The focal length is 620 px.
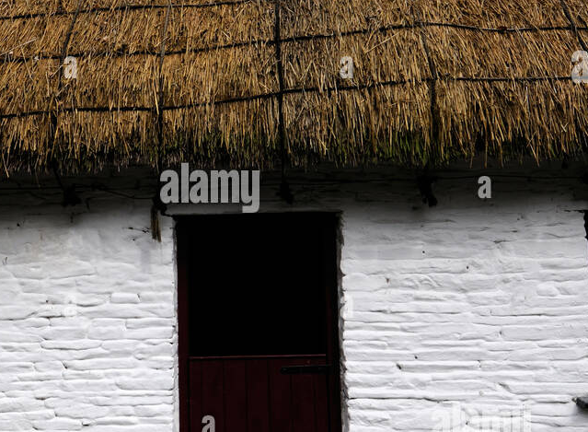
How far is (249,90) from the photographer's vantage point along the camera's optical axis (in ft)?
13.8

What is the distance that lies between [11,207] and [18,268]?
1.51 feet

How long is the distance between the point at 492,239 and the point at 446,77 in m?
1.24

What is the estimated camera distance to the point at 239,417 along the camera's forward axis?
466 centimetres

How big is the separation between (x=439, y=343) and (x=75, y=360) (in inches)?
104

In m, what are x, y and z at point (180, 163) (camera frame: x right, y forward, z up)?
(-0.78, 4.15, 0.36)

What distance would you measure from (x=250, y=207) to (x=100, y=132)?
3.99 ft

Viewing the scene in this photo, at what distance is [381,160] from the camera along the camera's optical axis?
4290mm

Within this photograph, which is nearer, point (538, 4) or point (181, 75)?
point (181, 75)

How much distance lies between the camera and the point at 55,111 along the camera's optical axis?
4034 millimetres

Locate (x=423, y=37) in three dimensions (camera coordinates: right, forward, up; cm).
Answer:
(89, 457, 126)

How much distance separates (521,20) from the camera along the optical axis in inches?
191

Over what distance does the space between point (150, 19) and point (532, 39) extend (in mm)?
2784

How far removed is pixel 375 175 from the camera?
468cm

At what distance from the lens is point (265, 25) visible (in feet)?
15.3

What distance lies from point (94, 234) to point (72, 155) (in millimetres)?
715

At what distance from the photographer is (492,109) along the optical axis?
4262 mm

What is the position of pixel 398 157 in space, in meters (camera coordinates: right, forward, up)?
(0.67, 4.23, 0.39)

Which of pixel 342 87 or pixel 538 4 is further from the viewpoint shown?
pixel 538 4

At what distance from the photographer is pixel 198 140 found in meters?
4.06
